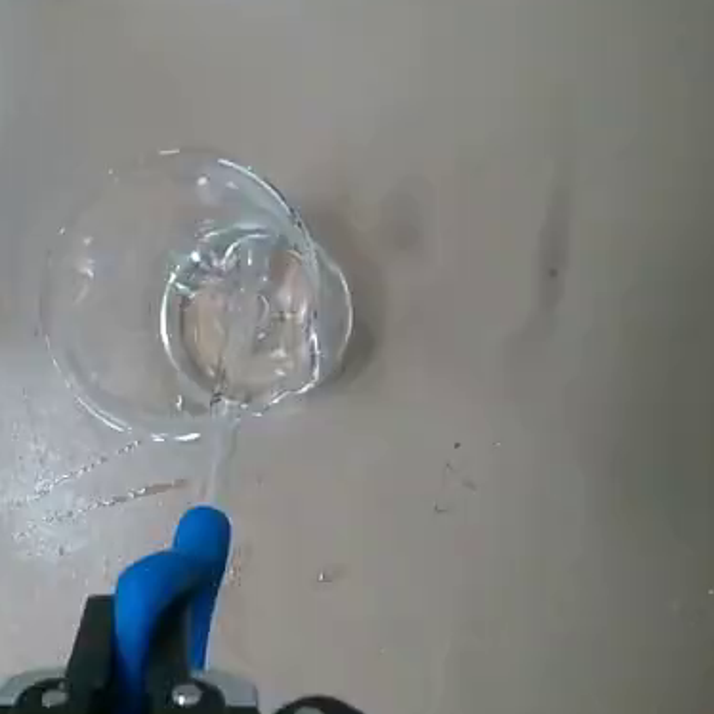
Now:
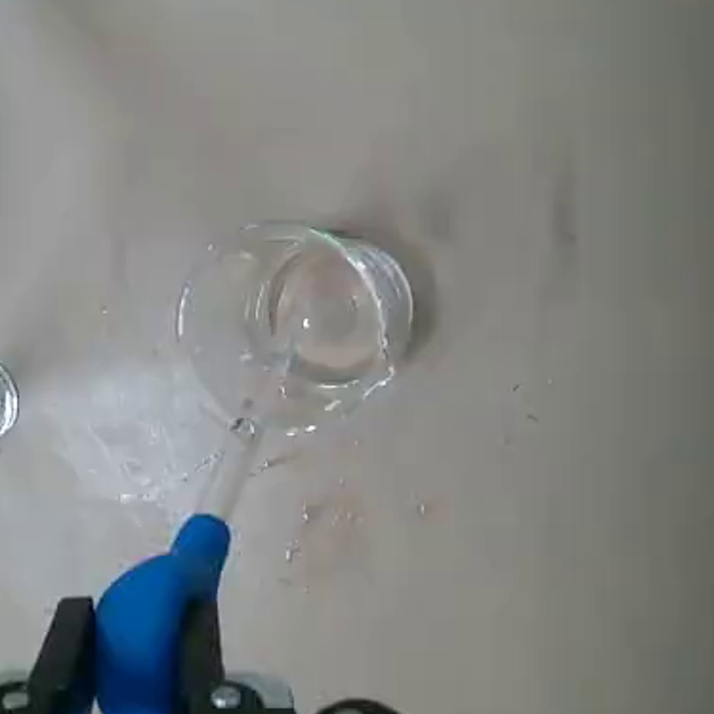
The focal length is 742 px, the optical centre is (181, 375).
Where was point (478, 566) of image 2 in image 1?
[376, 658]
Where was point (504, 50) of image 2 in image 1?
[508, 43]
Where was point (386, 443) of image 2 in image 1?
[292, 488]
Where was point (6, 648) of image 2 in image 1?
out of view
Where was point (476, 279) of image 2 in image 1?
[431, 306]
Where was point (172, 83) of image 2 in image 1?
[120, 18]
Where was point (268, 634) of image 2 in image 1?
hidden
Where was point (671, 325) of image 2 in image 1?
[651, 399]
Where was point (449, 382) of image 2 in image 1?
[379, 425]
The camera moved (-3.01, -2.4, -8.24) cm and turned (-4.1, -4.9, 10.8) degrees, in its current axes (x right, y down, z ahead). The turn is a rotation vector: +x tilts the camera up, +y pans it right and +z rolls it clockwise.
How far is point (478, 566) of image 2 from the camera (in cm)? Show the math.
Same point in image 1: (376, 658)
Lens distortion: small
With the camera's turn undone = (376, 658) rotated by (4.1, 4.9, -10.8) degrees = (485, 559)
Shift in x = 485 − 478 = 7 px, too small to triangulate
Estimated depth ≈ 40.9 cm
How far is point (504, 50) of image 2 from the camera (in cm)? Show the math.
Same point in image 1: (508, 43)
Lens distortion: small
With the camera's turn undone = (508, 43) rotated by (4.1, 4.9, -10.8) degrees = (521, -105)
Shift in y = -105 − 50 = -155 px
Pixels from centre = -105 − 375 = -480 px
Depth = (focal length × move down − pixels from centre × move ahead) ÷ shift = (742 × (-2.4) − (-480) × (-8.24)) ÷ (-155) = (-1780.8 − 3955.2) ÷ (-155) = -5736 ÷ (-155) = 37.0 cm
